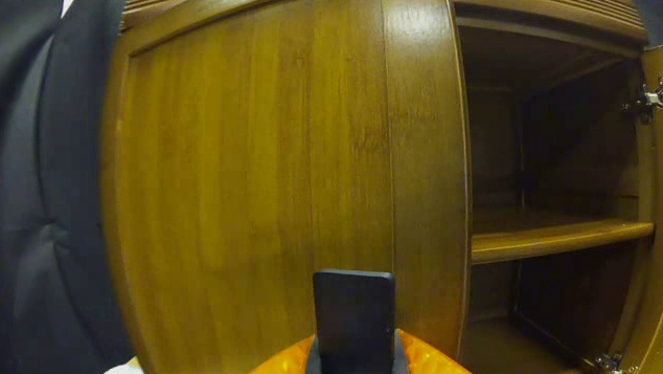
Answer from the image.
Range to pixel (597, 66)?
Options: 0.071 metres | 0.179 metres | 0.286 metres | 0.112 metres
0.286 metres
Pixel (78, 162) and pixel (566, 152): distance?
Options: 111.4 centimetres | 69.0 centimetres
111.4 centimetres
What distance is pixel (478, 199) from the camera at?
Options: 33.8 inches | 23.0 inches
23.0 inches
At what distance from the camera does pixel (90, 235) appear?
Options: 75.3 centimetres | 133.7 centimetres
75.3 centimetres
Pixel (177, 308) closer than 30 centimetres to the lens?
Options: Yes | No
Yes
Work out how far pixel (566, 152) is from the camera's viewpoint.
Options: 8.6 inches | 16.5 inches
16.5 inches
